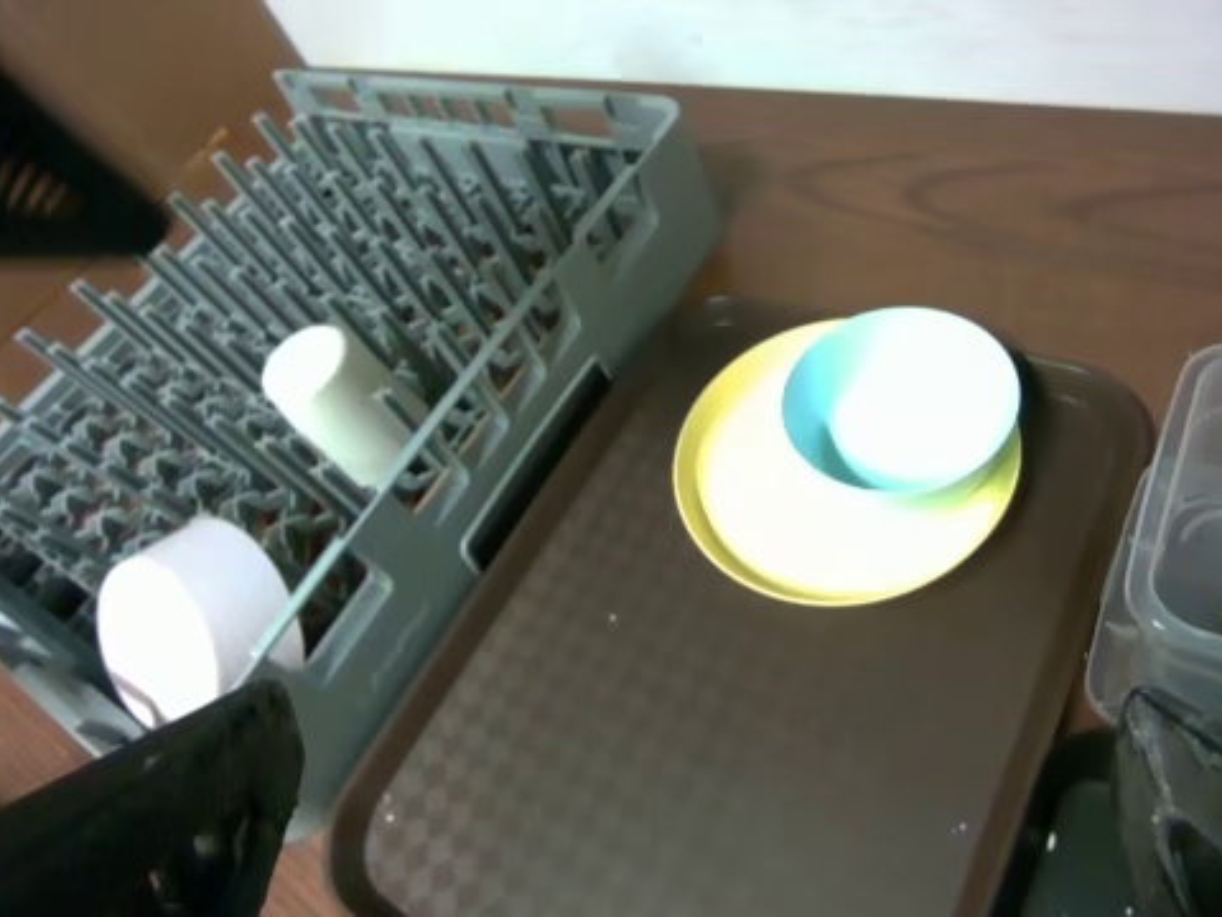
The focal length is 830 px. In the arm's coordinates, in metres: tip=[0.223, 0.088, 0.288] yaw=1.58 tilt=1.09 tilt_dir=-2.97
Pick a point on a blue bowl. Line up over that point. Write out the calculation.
Blue bowl: at (902, 383)
Spot straight below the gripper: below the image
Gap right in the image ≈ 0.034 m
Gap up in the image ≈ 0.286 m
Image right, in the arm's axes = (cos(yaw), sin(yaw)) = (cos(1.58), sin(1.58)) = (-0.009, 1.000)
Image up, in the arm's axes = (-sin(yaw), cos(yaw)) = (-1.000, -0.009)
Move = gap right × image right + gap up × image up = 0.034 × (-0.009, 1.000) + 0.286 × (-1.000, -0.009) = (-0.286, 0.031) m
New position = tip + move = (0.223, 0.088) + (-0.286, 0.031) = (-0.063, 0.119) m
Length of the move = √((-0.286)² + 0.031²) = 0.288 m
Already lined up (within 0.02 m)? 0.288 ≥ 0.02, so no
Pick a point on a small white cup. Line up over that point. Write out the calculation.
Small white cup: at (197, 594)
Spot straight below the gripper: below the image
Gap right in the image ≈ -0.310 m
Gap up in the image ≈ 0.151 m
Image right, in the arm's axes = (cos(yaw), sin(yaw)) = (cos(1.58), sin(1.58)) = (-0.009, 1.000)
Image up, in the arm's axes = (-sin(yaw), cos(yaw)) = (-1.000, -0.009)
Move = gap right × image right + gap up × image up = -0.310 × (-0.009, 1.000) + 0.151 × (-1.000, -0.009) = (-0.148, -0.311) m
New position = tip + move = (0.223, 0.088) + (-0.148, -0.311) = (0.075, -0.223) m
Length of the move = √((-0.148)² + (-0.311)²) = 0.344 m
Already lined up (within 0.02 m)? 0.344 ≥ 0.02, so no
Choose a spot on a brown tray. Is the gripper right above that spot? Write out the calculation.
Brown tray: at (678, 747)
Spot straight below the gripper: below the image
Gap right in the image ≈ -0.099 m
Gap up in the image ≈ 0.095 m
Image right, in the arm's axes = (cos(yaw), sin(yaw)) = (cos(1.58), sin(1.58)) = (-0.009, 1.000)
Image up, in the arm's axes = (-sin(yaw), cos(yaw)) = (-1.000, -0.009)
Move = gap right × image right + gap up × image up = -0.099 × (-0.009, 1.000) + 0.095 × (-1.000, -0.009) = (-0.094, -0.100) m
New position = tip + move = (0.223, 0.088) + (-0.094, -0.100) = (0.129, -0.012) m
Length of the move = √((-0.094)² + (-0.100)²) = 0.137 m
Lined up (within 0.02 m)? 0.137 ≥ 0.02, so no
